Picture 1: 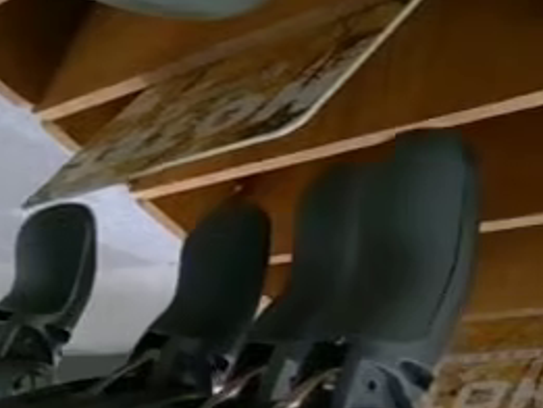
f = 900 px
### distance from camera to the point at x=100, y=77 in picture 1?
Relative to the camera, the point at x=100, y=77 in picture 1 sits at a depth of 0.164 metres.

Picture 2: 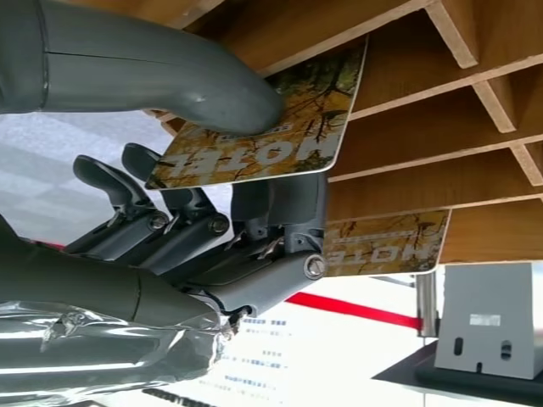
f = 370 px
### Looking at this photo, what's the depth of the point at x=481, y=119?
The point at x=481, y=119 appears at a camera distance of 0.125 metres.

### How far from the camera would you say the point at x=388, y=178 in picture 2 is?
Seen from the camera, the point at x=388, y=178 in picture 2 lies at a depth of 0.166 metres.

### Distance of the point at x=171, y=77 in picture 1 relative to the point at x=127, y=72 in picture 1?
The 3D distance between the point at x=127, y=72 in picture 1 and the point at x=171, y=77 in picture 1 comes to 0.009 metres.

